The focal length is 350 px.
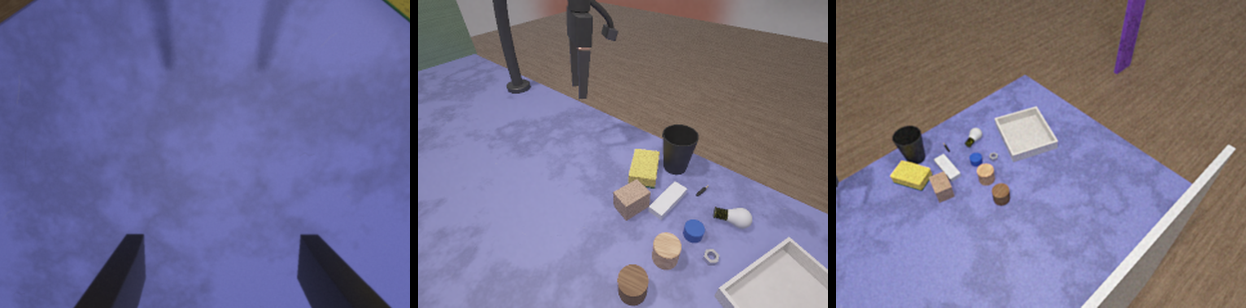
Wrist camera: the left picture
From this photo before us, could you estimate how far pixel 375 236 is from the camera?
329 mm

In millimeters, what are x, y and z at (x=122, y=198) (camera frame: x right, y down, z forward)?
(-76, 41, 318)

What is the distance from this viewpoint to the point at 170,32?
269mm

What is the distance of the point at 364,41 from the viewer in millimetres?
270

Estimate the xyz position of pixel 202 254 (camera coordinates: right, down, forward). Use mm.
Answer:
(-3, 98, 338)

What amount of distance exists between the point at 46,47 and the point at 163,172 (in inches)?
5.38

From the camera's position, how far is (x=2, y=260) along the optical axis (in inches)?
13.48

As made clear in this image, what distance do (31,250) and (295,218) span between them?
257 millimetres

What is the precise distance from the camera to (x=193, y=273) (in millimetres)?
346

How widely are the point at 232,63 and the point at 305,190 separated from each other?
130 millimetres

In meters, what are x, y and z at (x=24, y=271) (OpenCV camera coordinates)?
(-0.182, 0.118, 0.347)

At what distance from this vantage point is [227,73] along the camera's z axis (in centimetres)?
27.9

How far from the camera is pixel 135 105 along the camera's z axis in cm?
28.9

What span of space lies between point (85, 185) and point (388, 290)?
12.39 inches

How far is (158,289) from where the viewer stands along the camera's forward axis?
353 mm

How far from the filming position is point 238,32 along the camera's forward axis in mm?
269
